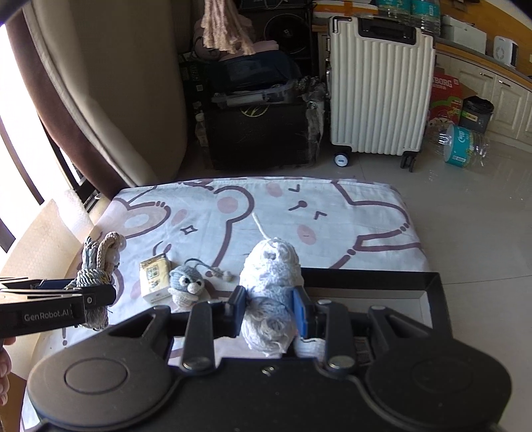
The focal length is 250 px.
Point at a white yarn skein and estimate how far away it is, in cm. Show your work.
Location: (271, 275)
Opposite edges: (259, 351), (278, 238)
Size in the image = sqrt((278 - 259)**2 + (351 - 238)**2) = 115 px
Physical size ~ 7.0 cm
Depth = focal length * physical size / size in the image = 250 * 7.0 / 115 = 15.2 cm
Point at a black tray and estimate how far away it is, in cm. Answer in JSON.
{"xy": [429, 289], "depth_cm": 28.6}
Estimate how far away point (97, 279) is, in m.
0.173
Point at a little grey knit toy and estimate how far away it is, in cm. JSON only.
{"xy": [187, 285], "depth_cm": 32.3}
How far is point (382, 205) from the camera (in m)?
0.457
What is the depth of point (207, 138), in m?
0.791
